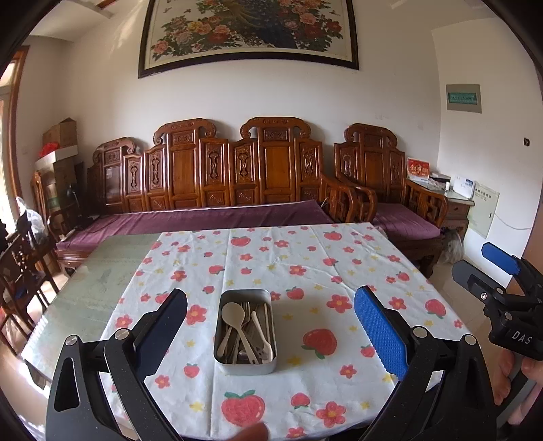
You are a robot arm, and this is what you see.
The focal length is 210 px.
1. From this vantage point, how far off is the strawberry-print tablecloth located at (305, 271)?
0.655 m
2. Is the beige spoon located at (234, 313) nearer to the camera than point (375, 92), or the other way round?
The beige spoon located at (234, 313)
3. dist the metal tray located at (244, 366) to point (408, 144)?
2.083 m
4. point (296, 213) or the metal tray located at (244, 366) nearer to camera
The metal tray located at (244, 366)
